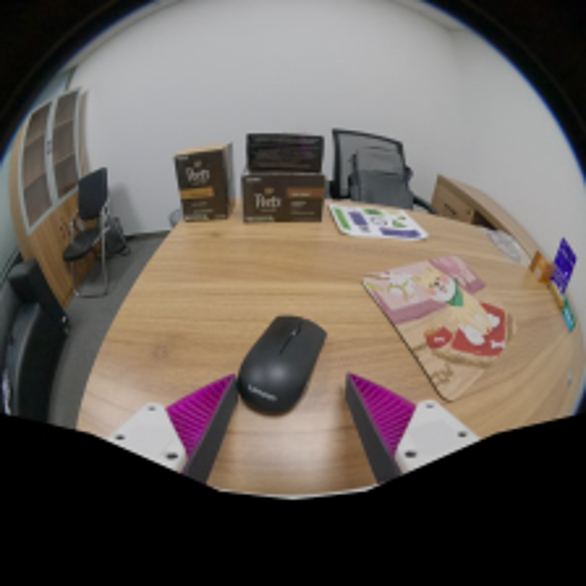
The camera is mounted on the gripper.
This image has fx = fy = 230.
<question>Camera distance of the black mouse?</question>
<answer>That's 17.5 centimetres.</answer>
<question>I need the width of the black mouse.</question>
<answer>roughly 5.4 centimetres</answer>
